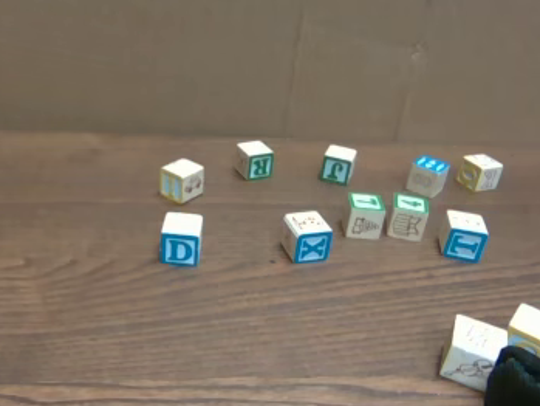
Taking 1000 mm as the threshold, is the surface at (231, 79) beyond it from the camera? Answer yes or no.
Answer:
No
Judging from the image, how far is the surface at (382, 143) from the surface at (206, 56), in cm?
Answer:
My estimate is 25.1 cm.
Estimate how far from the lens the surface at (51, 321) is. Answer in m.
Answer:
That's 0.323 m.
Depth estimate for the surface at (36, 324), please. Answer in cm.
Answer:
It's about 31.8 cm away.
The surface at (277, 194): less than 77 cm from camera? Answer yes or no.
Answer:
Yes
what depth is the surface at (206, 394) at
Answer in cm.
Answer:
29.1 cm or so.
